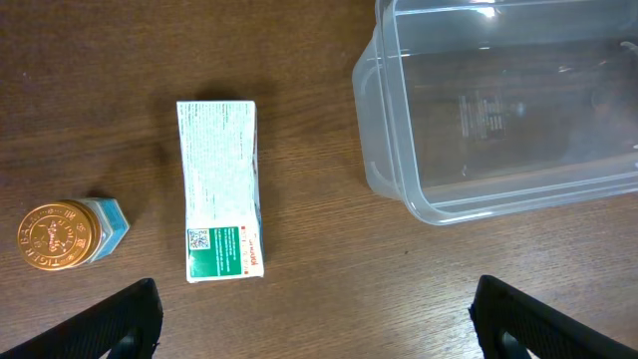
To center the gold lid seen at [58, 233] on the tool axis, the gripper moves 145mm left and 33mm down.
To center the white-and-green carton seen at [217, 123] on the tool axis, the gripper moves 67mm left and 12mm up.
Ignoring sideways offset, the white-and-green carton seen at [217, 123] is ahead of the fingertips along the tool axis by 137mm.
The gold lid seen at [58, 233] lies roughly 167mm from the fingertips.
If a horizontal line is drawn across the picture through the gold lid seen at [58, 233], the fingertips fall below it.
